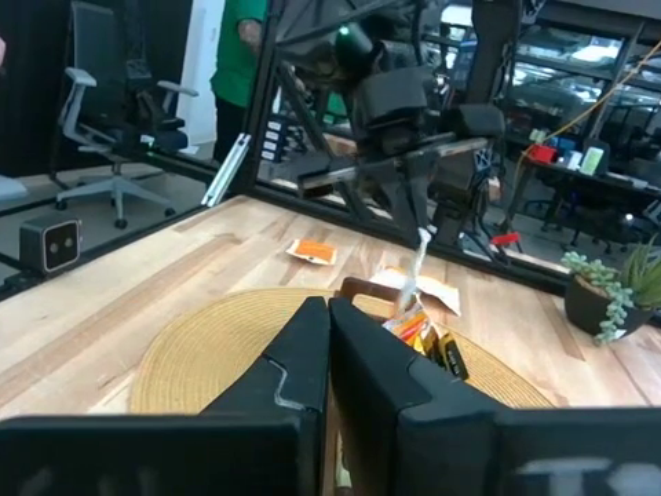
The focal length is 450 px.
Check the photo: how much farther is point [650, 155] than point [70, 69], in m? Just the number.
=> 1.60
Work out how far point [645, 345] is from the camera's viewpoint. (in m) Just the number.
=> 0.63
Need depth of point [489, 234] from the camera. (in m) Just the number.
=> 0.78
